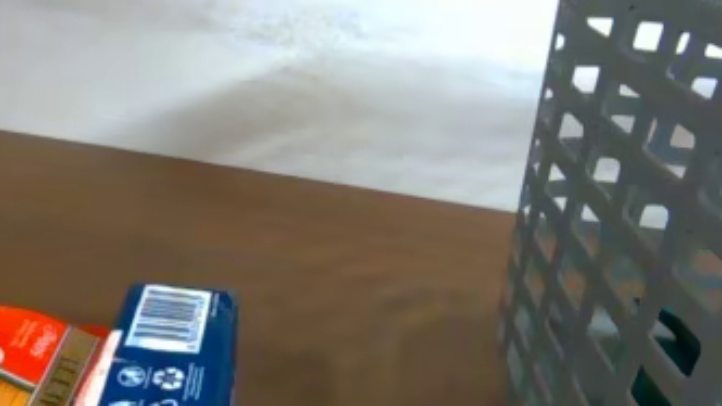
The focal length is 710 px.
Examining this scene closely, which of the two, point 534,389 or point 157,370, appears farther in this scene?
point 534,389

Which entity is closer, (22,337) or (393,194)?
(22,337)

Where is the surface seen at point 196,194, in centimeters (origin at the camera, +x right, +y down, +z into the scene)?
(-13.5, -0.7, 56.6)

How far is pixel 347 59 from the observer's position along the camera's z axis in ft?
1.948

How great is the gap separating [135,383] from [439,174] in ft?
1.361

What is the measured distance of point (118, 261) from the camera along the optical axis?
45.3 centimetres

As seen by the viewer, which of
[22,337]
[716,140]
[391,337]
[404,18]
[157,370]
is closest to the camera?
[716,140]

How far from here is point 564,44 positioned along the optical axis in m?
0.301

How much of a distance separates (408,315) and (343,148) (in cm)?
20.9

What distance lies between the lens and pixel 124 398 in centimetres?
24.5

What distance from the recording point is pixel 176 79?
23.73 inches

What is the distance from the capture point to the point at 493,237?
580 millimetres

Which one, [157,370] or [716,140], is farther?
[157,370]

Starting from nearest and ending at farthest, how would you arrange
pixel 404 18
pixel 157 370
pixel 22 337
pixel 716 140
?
1. pixel 716 140
2. pixel 157 370
3. pixel 22 337
4. pixel 404 18

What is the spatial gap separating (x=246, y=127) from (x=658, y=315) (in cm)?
44.7

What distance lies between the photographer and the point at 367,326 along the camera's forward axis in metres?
0.436

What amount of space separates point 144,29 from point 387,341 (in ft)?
1.130

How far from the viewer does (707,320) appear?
7.83 inches

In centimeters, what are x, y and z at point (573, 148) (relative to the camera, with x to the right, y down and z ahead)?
(8.1, -2.0, 29.7)

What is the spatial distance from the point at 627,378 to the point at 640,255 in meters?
0.040

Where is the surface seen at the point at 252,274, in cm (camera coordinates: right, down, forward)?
(-7.3, 4.8, 46.9)

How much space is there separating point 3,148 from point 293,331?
13.61 inches

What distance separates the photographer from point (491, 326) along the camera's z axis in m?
0.461
